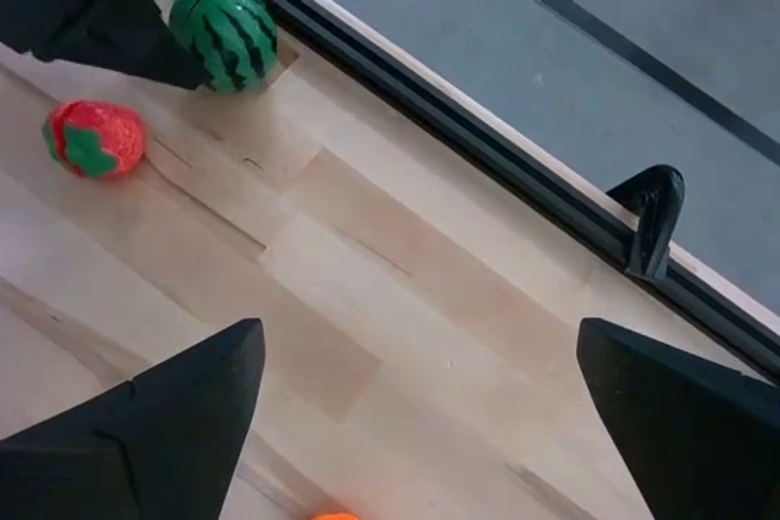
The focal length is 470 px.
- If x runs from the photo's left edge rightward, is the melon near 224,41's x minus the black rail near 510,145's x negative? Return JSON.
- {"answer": "yes"}
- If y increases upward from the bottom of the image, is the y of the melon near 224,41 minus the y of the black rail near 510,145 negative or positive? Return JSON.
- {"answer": "positive"}
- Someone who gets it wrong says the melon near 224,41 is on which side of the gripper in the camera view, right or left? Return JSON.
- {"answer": "right"}
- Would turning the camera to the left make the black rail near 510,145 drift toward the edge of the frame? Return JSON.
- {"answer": "yes"}
